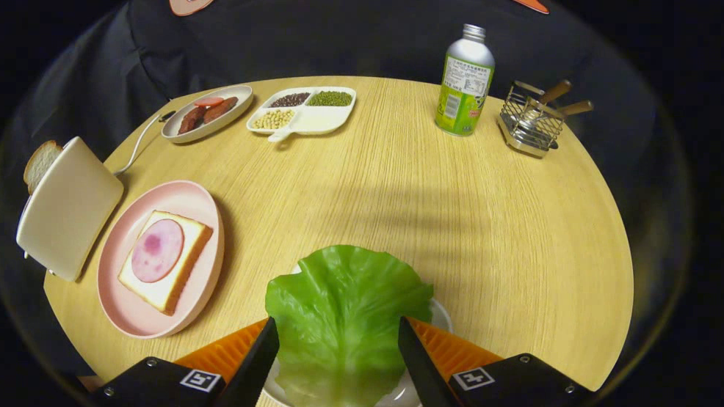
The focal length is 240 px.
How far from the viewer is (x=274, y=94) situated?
0.384m

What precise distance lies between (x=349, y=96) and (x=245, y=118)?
0.183m

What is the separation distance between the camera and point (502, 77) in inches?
16.50

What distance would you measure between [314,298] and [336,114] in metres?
0.286

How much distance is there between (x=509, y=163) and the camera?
0.278 meters

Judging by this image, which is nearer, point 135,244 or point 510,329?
point 510,329

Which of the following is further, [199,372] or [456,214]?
[456,214]

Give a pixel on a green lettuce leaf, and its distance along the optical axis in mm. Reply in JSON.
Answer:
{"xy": [341, 320], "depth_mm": 127}

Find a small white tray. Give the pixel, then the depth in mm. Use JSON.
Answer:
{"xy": [438, 314], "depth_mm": 150}

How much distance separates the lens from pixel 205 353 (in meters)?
0.073

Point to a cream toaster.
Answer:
(69, 206)

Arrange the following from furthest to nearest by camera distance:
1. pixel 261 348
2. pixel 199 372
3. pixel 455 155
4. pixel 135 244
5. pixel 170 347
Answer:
pixel 455 155 → pixel 135 244 → pixel 170 347 → pixel 261 348 → pixel 199 372

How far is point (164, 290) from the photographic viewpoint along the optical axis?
15.0cm

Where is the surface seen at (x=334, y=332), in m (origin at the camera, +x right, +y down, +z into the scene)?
(-0.015, 0.087, 0.122)

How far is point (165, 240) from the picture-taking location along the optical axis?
0.596 feet

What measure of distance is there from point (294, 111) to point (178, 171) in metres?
0.210

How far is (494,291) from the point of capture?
177 mm

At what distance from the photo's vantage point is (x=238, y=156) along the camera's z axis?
0.973ft

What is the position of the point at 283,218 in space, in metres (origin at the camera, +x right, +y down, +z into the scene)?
(-0.077, 0.016, 0.229)

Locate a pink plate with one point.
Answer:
[124,306]

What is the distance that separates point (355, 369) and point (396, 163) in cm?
23.5
